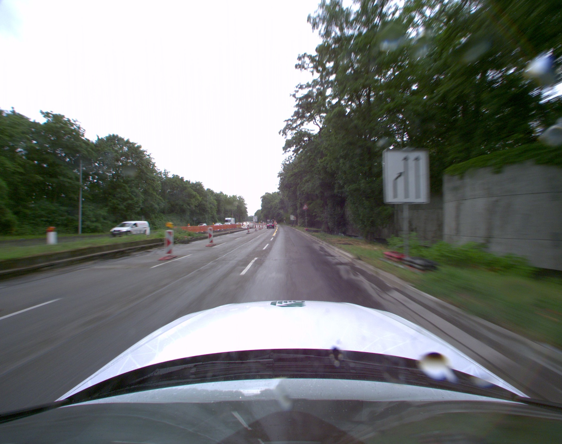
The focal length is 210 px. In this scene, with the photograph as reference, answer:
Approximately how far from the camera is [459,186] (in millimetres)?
9017

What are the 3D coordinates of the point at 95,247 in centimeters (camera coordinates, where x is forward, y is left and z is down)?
(1013, 913, 129)

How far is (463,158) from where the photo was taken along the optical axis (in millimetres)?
10517

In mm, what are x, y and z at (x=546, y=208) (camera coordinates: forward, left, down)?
(6815, -8460, -379)

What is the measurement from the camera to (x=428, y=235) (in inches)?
579

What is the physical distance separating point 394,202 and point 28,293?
375 inches

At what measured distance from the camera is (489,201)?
789cm

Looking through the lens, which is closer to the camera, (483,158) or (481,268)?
(481,268)

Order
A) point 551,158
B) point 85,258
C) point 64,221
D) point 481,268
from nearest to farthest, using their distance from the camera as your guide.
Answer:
point 481,268 → point 551,158 → point 85,258 → point 64,221

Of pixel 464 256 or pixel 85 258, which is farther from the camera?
pixel 85 258

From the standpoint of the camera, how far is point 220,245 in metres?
14.4

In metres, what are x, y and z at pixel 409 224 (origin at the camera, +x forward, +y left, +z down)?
(15.68, -9.26, 0.26)

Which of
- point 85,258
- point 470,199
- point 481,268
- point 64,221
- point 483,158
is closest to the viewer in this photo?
point 481,268

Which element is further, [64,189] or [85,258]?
[64,189]

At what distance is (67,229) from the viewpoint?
27505mm

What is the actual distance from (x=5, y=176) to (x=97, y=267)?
2796 centimetres

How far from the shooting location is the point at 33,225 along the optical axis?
23798mm

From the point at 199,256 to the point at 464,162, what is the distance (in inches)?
478

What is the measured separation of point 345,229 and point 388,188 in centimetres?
1752

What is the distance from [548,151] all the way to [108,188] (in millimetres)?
46005

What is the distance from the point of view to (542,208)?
22.6 ft

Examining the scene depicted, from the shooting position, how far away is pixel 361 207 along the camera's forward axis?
1421 cm

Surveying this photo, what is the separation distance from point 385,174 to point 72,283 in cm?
930
